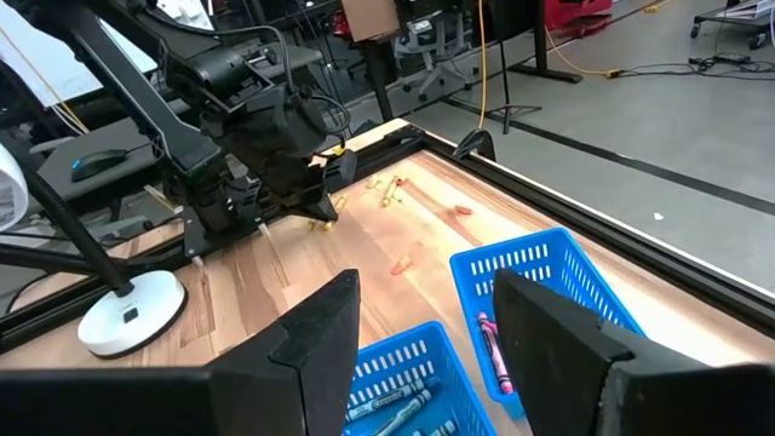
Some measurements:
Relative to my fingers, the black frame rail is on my right.
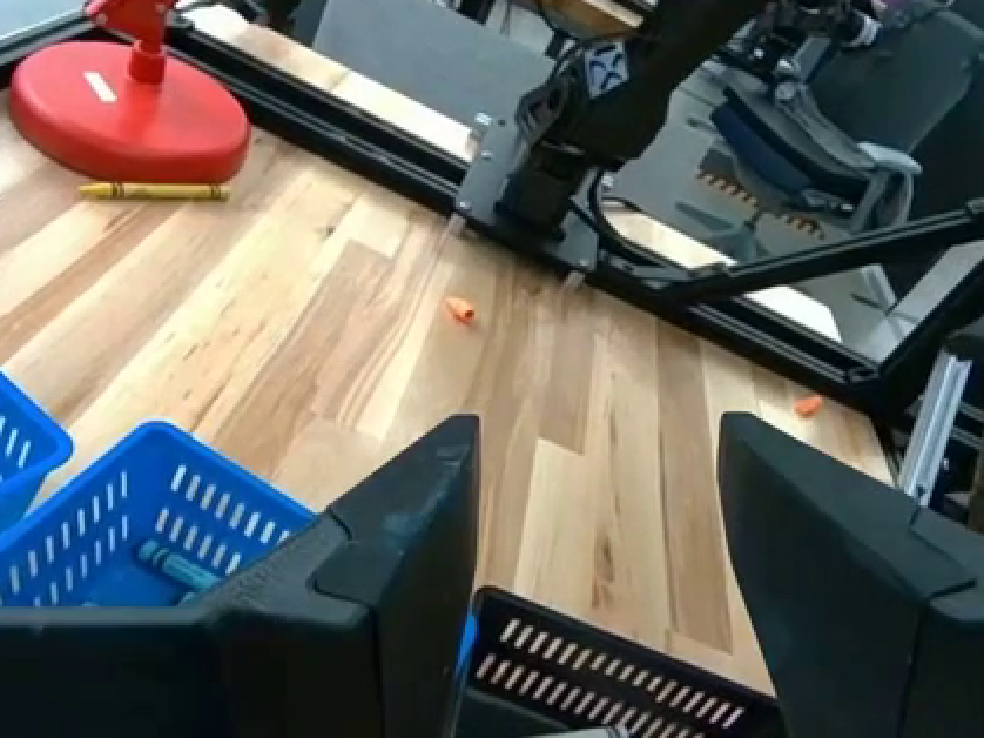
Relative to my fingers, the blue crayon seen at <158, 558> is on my left.
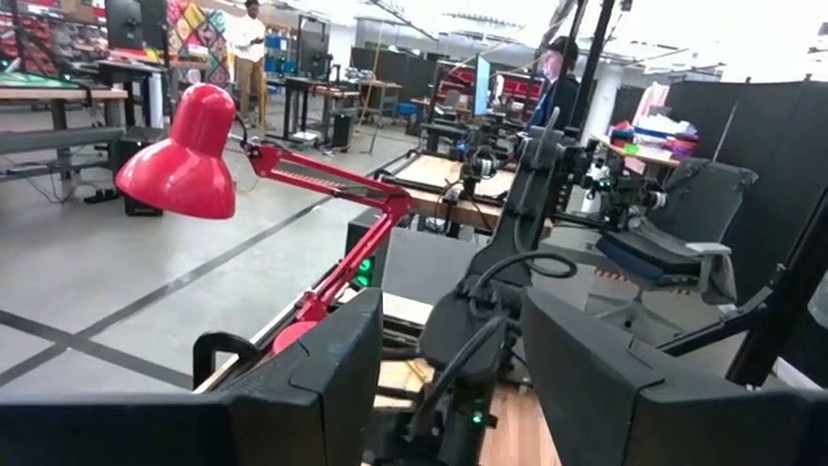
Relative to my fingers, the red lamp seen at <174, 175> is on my left.
